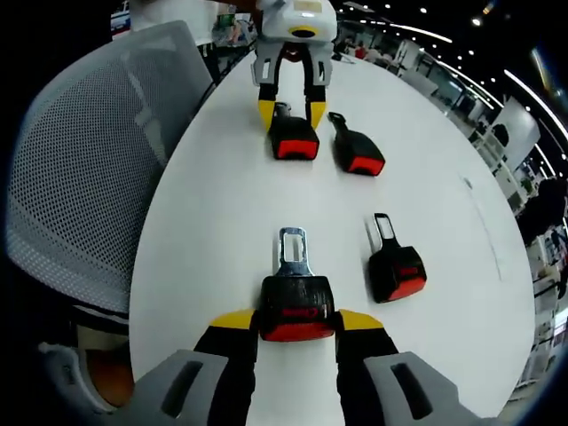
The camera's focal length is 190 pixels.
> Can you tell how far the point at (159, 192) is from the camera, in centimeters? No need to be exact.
The point at (159, 192) sits about 17 cm away.
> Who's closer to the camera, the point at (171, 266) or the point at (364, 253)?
I'd say the point at (171, 266).
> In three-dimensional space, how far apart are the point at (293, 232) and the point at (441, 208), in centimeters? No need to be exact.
They're about 27 cm apart.
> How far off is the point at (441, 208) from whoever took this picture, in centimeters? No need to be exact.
It's about 24 cm away.
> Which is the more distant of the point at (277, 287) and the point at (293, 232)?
The point at (293, 232) is more distant.
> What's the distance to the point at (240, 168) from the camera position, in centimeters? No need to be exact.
Somewhere near 20 cm.
